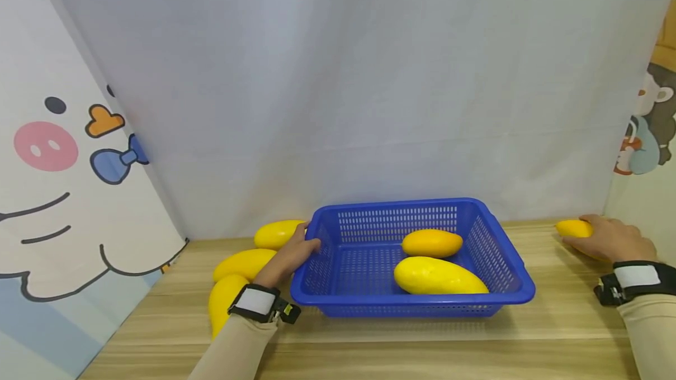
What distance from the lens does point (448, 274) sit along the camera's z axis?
46.7 centimetres

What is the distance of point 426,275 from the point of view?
18.46 inches

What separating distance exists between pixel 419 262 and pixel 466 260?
0.133 metres

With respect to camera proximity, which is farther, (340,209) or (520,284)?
(340,209)

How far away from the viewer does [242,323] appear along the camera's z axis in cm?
38.9

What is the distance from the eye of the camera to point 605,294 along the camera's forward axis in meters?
0.421

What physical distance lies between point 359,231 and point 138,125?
0.544 meters

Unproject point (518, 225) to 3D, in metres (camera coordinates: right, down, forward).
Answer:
(0.414, 0.092, 0.642)

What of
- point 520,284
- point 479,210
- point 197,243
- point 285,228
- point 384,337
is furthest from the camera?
point 197,243

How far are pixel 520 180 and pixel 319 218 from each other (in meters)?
0.448

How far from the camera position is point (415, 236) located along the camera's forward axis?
564 mm

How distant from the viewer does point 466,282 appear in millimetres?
460

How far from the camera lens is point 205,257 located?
2.292 feet

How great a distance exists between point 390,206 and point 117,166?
1.819ft

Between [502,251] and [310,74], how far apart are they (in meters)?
0.480

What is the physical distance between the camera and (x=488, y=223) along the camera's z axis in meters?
0.497

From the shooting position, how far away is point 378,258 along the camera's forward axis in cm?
60.0

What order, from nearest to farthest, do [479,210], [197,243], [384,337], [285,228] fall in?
[384,337] → [479,210] → [285,228] → [197,243]

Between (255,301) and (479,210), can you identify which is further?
(479,210)

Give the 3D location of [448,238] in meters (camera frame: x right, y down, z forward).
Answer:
(0.218, 0.107, 0.555)

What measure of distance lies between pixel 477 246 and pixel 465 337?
0.181m

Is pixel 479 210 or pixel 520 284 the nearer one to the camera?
pixel 520 284

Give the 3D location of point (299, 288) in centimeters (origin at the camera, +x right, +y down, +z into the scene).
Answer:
(-5.9, 16.7, 43.2)
